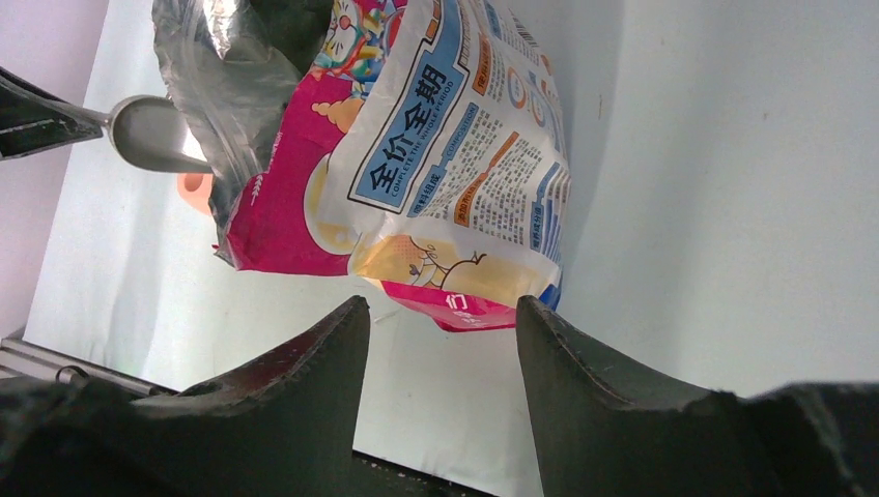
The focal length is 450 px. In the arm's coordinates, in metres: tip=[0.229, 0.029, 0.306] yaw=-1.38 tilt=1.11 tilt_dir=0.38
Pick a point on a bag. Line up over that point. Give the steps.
Bag: pixel (455, 136)
Going straight down, the gripper lands at: (562, 323)
Error right in the image ≈ -0.019 m
Error up in the image ≈ 0.092 m
Image right, in the arm's axes = (cos(yaw), sin(yaw)) = (cos(-1.38), sin(-1.38)) = (0.190, -0.982)
Image up, in the arm's axes = (-sin(yaw), cos(yaw)) = (0.982, 0.190)
Move = error right × image right + error up × image up = -0.019 × (0.190, -0.982) + 0.092 × (0.982, 0.190) = (0.087, 0.036) m
Target = tip + move = (0.229, 0.029) + (0.087, 0.036) = (0.316, 0.065) m
Length of the move = √(0.087² + 0.036²) = 0.094 m
Lined up already (within 0.02 m)? 0.094 ≥ 0.02, so no
